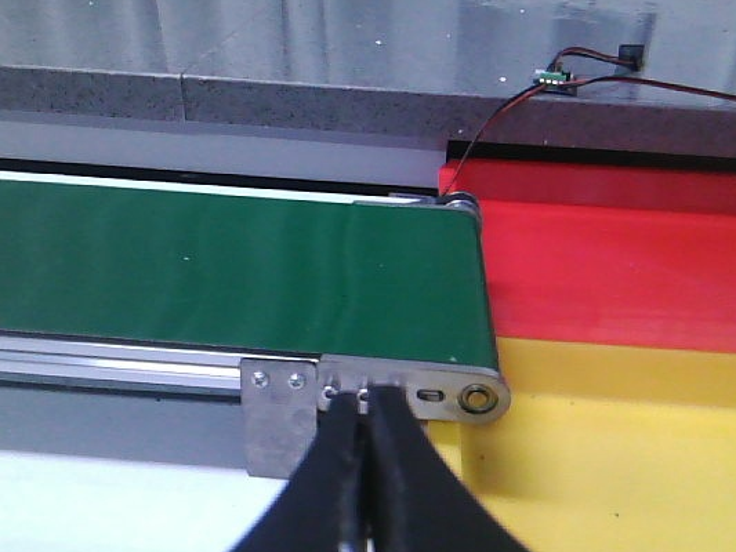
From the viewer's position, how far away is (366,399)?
0.11 meters

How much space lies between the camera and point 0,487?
313 millimetres

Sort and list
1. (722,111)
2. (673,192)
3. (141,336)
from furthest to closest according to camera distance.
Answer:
1. (673,192)
2. (722,111)
3. (141,336)

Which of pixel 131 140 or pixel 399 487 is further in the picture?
pixel 131 140

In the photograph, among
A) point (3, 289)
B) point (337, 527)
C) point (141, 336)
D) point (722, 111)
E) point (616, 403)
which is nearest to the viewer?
point (337, 527)

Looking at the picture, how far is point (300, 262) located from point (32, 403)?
0.16 m

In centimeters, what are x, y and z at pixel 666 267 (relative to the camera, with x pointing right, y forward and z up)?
(21.7, 50.0, 0.7)

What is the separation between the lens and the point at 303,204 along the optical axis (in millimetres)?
416

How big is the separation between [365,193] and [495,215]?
11.9 cm

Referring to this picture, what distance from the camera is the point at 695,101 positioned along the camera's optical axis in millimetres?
538

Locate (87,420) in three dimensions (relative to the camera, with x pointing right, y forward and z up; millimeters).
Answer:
(-144, 351, -74)

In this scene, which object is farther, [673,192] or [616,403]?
[673,192]

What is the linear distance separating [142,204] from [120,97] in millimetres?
196

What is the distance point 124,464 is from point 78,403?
0.179ft

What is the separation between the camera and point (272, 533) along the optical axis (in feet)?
0.24

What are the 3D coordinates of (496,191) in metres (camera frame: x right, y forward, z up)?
(0.110, 0.580, 0.073)

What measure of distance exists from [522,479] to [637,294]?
199 millimetres

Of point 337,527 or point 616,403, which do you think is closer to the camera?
point 337,527

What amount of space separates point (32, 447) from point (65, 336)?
0.251 ft

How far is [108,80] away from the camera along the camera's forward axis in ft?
1.80

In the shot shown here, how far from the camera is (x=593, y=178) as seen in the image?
56.8 cm

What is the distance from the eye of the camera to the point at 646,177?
564 millimetres

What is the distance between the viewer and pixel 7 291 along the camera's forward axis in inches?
12.66
